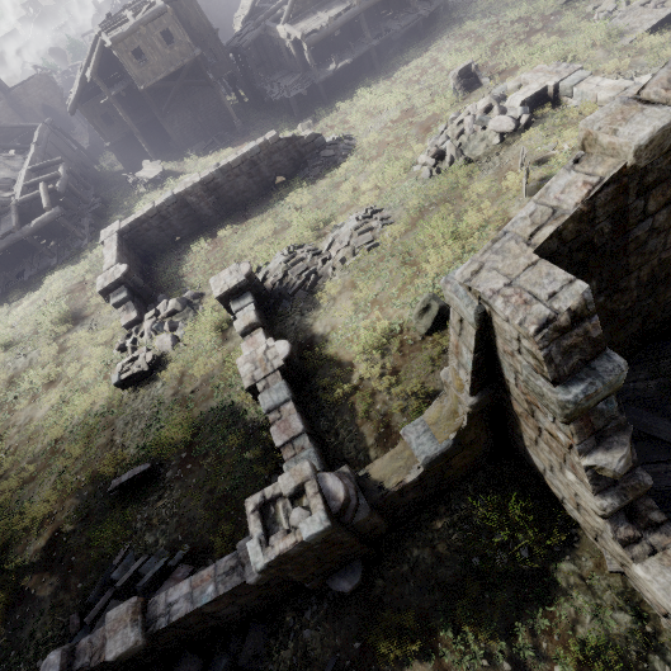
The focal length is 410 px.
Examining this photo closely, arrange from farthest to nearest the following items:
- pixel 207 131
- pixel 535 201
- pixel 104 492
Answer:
pixel 207 131 → pixel 104 492 → pixel 535 201

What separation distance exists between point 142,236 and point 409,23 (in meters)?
24.4

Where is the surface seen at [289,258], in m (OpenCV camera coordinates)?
(-1.84, -3.18, 16.70)

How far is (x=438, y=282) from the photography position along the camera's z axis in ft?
40.0

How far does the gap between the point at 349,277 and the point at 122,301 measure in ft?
34.5

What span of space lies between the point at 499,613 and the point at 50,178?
114 feet

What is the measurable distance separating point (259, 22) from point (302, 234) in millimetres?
23657

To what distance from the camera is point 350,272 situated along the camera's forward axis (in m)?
15.0

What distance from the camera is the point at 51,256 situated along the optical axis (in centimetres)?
2731

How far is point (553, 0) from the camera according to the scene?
22.5m

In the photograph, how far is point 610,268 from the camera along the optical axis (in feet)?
18.0

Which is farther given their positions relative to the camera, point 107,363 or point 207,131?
point 207,131

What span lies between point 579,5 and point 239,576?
101 feet

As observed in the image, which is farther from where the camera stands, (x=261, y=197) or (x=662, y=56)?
(x=261, y=197)

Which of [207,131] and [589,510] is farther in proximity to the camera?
[207,131]

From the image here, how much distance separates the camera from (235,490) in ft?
35.9

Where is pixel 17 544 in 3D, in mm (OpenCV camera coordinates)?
(-9546, 6291, 12508)

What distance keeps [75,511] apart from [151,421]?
10.5 ft

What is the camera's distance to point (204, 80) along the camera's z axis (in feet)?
105

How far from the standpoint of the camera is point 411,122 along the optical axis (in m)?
21.0

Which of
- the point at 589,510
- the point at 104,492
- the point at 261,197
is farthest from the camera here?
the point at 261,197

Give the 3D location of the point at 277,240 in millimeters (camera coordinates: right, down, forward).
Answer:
(-2551, -4212, 18029)

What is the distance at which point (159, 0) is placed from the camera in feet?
92.9
